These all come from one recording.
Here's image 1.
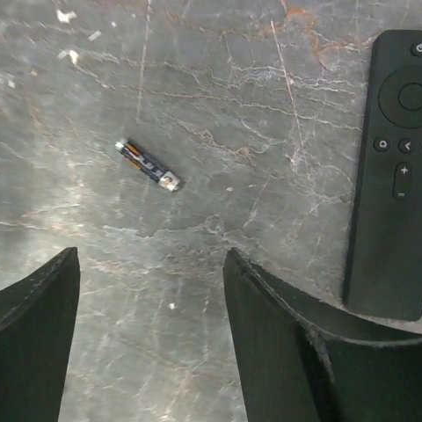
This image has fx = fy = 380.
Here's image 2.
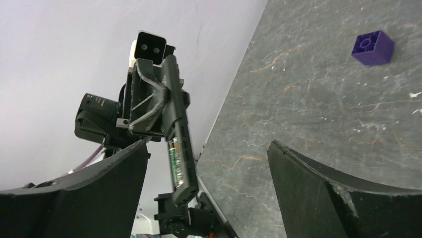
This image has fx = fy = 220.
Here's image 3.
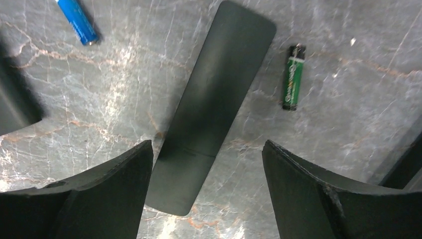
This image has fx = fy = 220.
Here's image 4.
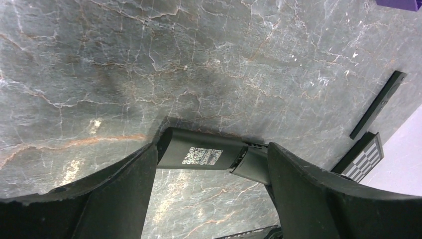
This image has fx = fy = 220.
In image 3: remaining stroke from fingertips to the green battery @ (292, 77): 29 mm.
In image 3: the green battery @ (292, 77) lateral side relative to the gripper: Right.
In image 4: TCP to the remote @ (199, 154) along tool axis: 18 mm.
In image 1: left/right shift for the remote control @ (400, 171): 128 mm to the right.
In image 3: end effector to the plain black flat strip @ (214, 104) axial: 15 mm.
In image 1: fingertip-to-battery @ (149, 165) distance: 80 mm.
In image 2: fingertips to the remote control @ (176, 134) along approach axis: 19 mm.
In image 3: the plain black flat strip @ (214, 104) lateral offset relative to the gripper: 4 mm to the right.
